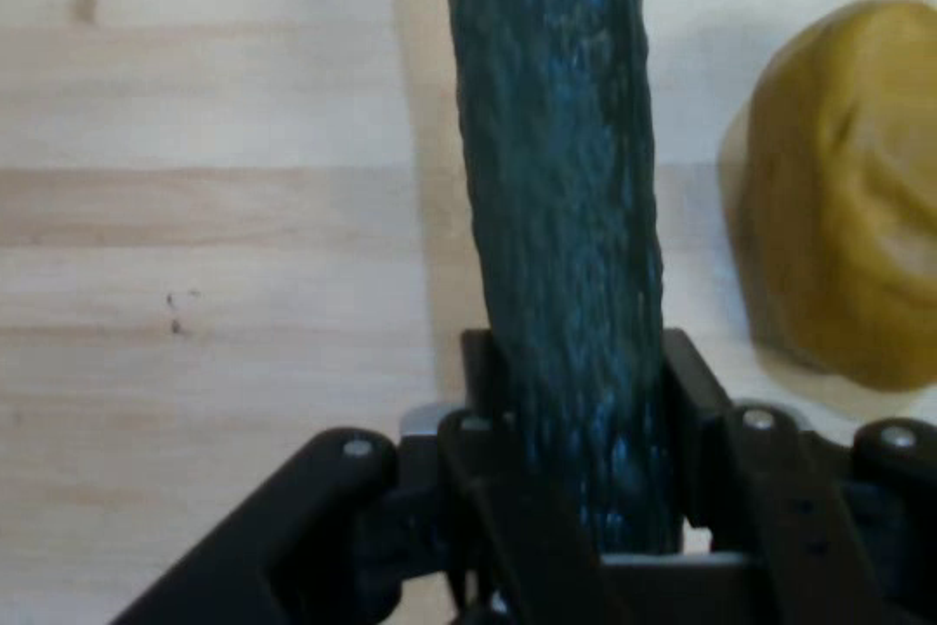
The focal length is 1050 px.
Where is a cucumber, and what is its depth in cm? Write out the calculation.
Location: (549, 39)
Endpoints: (467, 180), (653, 161)
Span in pixels = sqrt((653 - 467)**2 + (180 - 161)**2) = 187 px
True span ~ 2.8 cm
Depth = focal length * true span / span in pixels = 1050 * 2.8 / 187 = 15.7 cm
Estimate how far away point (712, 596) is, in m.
0.104
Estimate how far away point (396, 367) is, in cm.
27.8
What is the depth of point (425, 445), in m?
0.140
